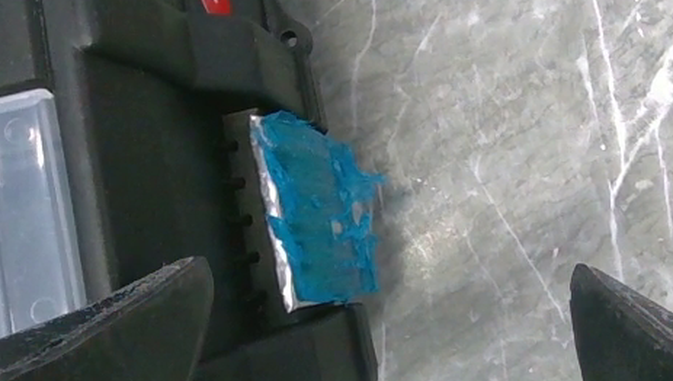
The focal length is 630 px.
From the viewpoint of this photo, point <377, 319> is 342 mm away.
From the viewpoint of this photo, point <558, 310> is 322 mm away.
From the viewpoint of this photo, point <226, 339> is 182 mm away.
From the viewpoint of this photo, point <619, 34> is 331 mm away.
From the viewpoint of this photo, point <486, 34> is 346 mm away.
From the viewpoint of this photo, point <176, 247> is 172 mm away.
